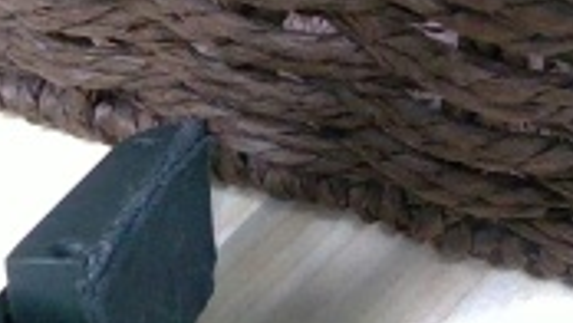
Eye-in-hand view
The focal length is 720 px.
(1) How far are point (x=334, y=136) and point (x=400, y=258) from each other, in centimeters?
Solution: roughly 2.7 centimeters
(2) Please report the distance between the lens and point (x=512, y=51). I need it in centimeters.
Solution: Its depth is about 6.4 centimeters.
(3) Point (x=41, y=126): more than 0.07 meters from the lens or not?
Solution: yep
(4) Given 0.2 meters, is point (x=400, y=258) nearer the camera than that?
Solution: yep
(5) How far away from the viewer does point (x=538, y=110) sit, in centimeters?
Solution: I'd estimate 6.8 centimeters.
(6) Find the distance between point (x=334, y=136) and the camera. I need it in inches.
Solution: Maybe 3.3 inches.
